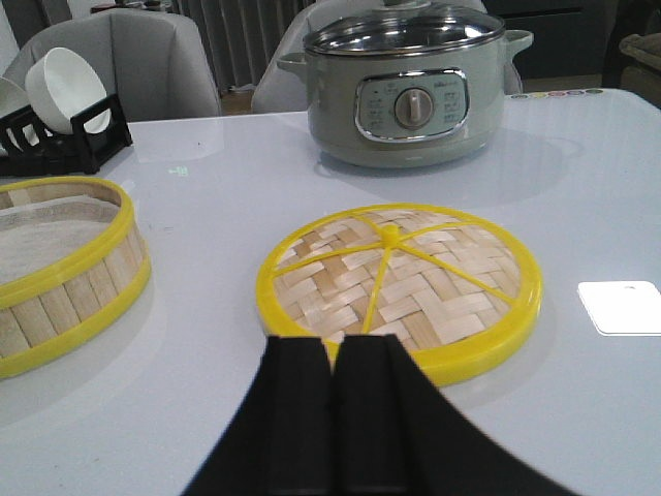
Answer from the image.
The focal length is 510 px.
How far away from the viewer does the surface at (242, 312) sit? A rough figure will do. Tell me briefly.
The surface at (242, 312) sits 40cm from the camera.
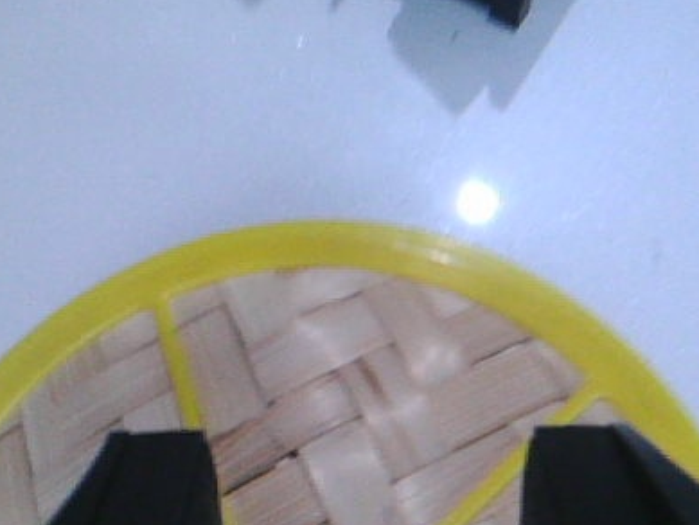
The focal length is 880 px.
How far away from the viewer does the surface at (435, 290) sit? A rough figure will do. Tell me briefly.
The surface at (435, 290) sits 22cm from the camera.
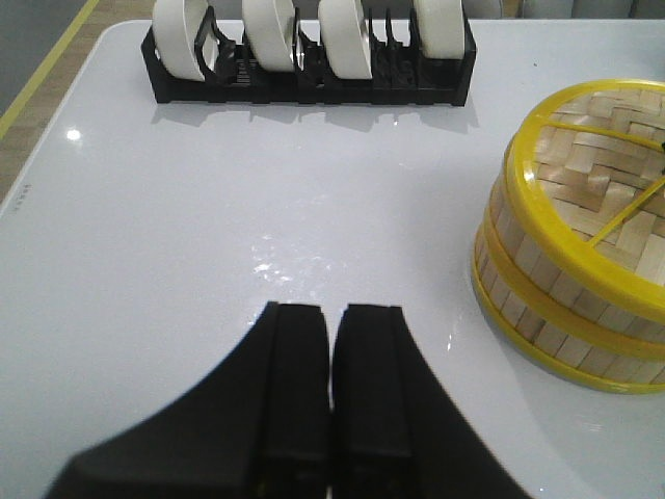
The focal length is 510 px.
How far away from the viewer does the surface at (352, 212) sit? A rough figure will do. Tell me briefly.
The surface at (352, 212) sits 54cm from the camera.
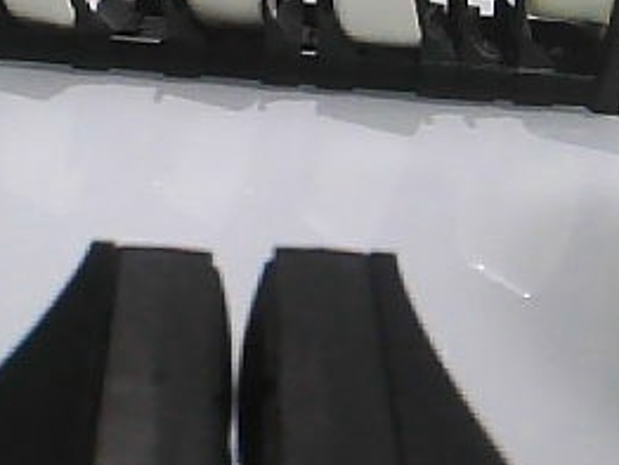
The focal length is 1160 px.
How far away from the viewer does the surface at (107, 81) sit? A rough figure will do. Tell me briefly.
The surface at (107, 81) sits 69cm from the camera.
